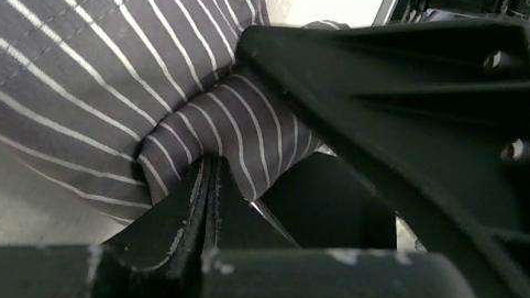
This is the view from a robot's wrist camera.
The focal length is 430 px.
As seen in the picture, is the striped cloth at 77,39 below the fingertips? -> no
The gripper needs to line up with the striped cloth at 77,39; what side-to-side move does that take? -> 3.3cm to the left
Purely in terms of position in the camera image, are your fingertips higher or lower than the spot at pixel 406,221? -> higher
